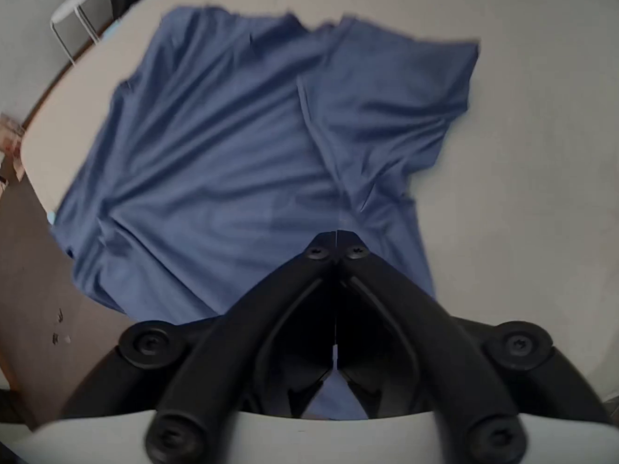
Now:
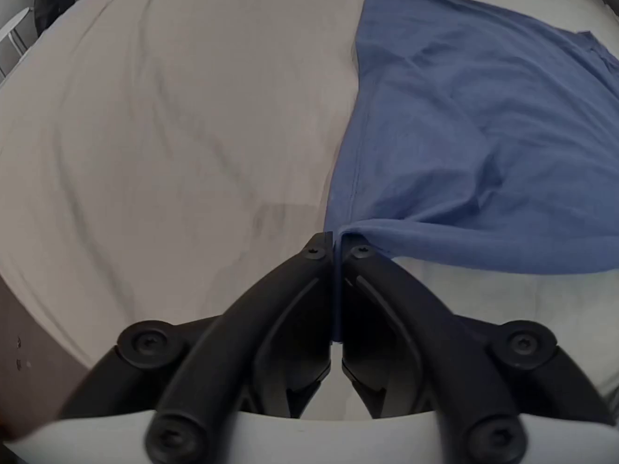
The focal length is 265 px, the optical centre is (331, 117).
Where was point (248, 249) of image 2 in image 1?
[457, 278]
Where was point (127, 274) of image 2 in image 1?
hidden
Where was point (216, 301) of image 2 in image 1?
hidden
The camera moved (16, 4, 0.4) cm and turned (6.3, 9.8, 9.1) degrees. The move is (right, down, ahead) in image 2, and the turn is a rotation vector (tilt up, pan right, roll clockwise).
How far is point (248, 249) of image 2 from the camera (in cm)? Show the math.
Same point in image 1: (457, 278)
Lens distortion: too large to triangulate
Estimated depth ≈ 18.0 cm
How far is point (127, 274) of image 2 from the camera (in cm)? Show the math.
Same point in image 1: hidden, so can't triangulate
Estimated depth ≈ 15.1 cm
